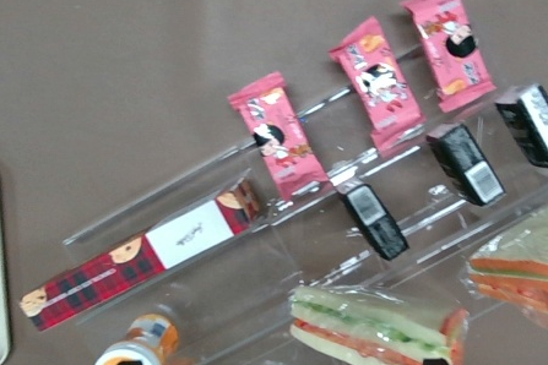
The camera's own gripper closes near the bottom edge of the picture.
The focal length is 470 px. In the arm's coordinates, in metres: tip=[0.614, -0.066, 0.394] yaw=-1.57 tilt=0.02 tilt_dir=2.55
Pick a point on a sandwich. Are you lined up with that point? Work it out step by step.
Sandwich: at (370, 330)
Spot straight below the gripper: (313, 203)
Gap right in the picture ≈ 0.046 m
Gap up in the picture ≈ -0.071 m
Picture right, in the arm's axes = (cos(yaw), sin(yaw)) = (cos(-1.57), sin(-1.57)) = (0.001, -1.000)
Picture up, in the arm's axes = (-sin(yaw), cos(yaw)) = (1.000, 0.001)
Move = gap right × picture right + gap up × picture up = 0.046 × (0.001, -1.000) + (-0.071) × (1.000, 0.001) = (-0.071, -0.046) m
Target = tip + move = (0.614, -0.066) + (-0.071, -0.046) = (0.543, -0.112) m
Distance to move = √((-0.071)² + (-0.046)²) = 0.085 m
Lined up (within 0.02 m)? 0.085 ≥ 0.02, so no
